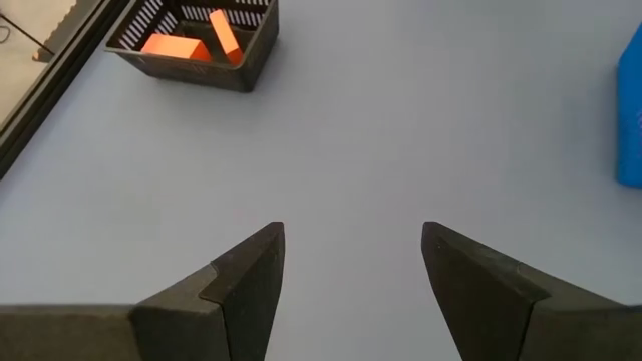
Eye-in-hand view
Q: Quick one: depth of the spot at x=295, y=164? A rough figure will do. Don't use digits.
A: Thirty centimetres.
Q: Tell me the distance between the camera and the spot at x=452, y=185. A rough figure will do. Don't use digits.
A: Twenty-seven centimetres.
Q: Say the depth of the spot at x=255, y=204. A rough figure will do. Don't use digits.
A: Twenty-nine centimetres.
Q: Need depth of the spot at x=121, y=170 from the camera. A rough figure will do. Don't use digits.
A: Thirty-two centimetres.
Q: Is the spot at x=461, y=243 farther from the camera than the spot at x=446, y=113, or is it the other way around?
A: The spot at x=446, y=113.
